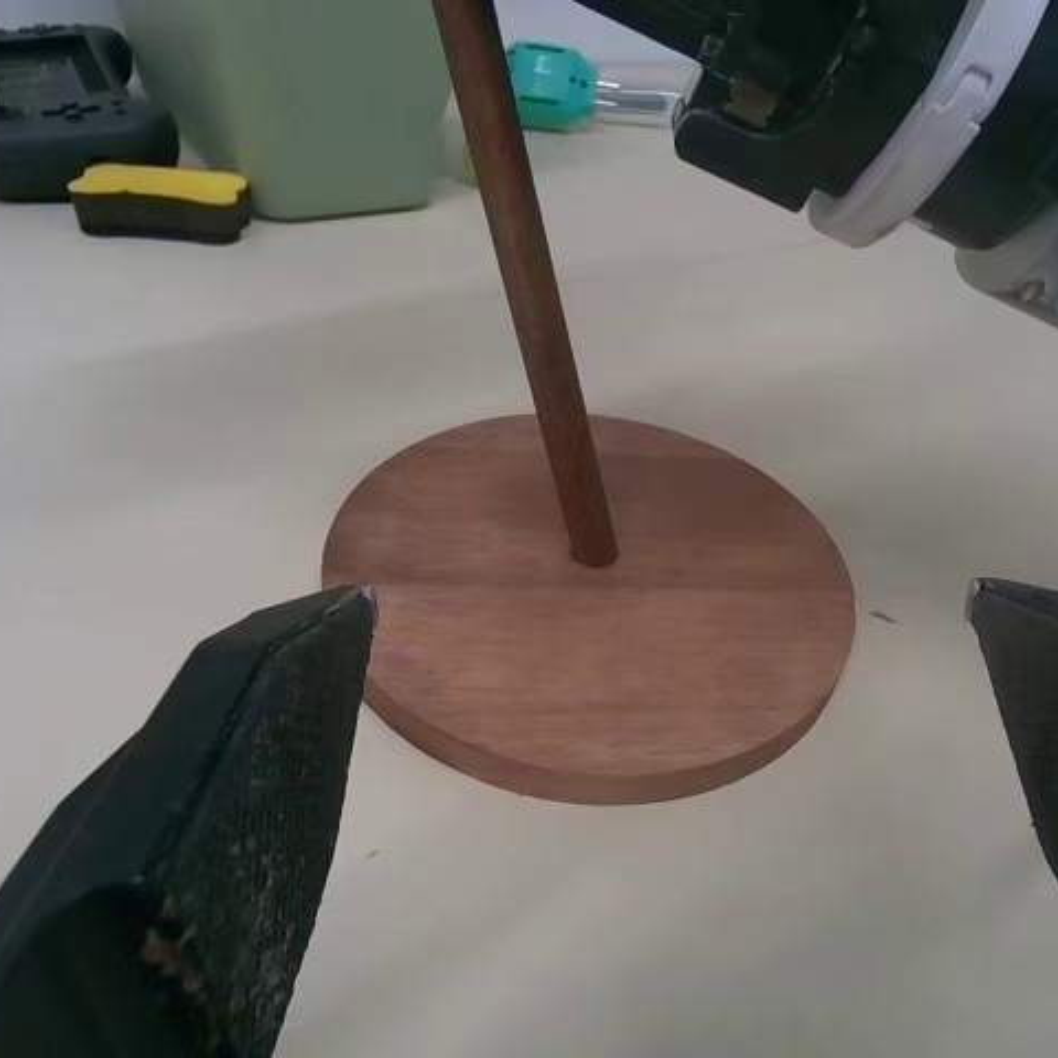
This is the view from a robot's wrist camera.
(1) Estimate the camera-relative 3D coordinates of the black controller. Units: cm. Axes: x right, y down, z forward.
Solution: -27.1, -20.5, 40.7
